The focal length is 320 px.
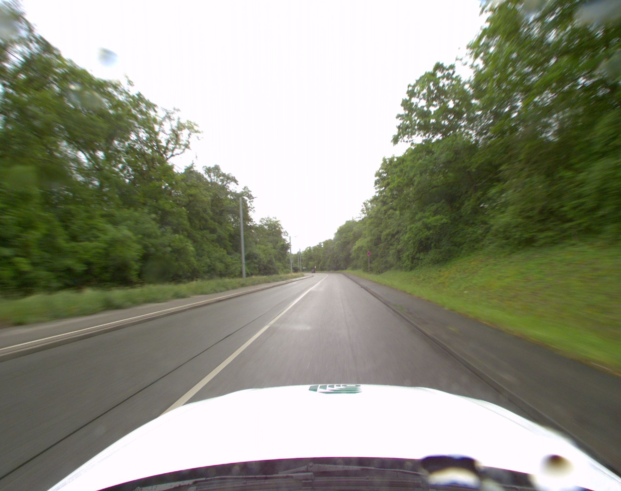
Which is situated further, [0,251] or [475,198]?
[475,198]

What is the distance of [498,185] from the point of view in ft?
59.7

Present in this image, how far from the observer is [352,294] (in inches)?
660

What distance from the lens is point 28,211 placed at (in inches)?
566

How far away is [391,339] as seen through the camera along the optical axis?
6.30 meters

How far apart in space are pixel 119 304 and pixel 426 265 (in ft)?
69.1

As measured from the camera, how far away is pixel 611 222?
32.0 ft

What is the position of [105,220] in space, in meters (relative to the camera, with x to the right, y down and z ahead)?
(-11.95, -1.36, 19.59)

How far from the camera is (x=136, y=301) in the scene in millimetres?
13875

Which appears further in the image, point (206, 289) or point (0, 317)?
point (206, 289)

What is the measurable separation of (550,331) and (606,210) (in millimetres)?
9778

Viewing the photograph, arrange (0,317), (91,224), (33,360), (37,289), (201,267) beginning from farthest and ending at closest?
(201,267), (91,224), (37,289), (0,317), (33,360)

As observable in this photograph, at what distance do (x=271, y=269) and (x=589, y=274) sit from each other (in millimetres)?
47737

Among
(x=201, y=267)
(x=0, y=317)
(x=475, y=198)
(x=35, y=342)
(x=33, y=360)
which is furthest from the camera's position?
(x=201, y=267)

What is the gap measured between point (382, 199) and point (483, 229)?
1959 cm

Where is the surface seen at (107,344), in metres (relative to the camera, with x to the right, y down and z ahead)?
(-4.26, 2.09, 6.89)

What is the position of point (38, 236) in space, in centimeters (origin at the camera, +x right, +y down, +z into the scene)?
(-1093, -29, 1361)

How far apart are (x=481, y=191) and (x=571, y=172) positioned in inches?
354

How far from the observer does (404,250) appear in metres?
29.7

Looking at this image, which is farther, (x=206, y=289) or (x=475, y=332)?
(x=206, y=289)

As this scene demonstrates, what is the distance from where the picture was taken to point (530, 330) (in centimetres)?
523

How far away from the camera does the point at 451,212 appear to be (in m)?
24.8

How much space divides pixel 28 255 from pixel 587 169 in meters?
21.9
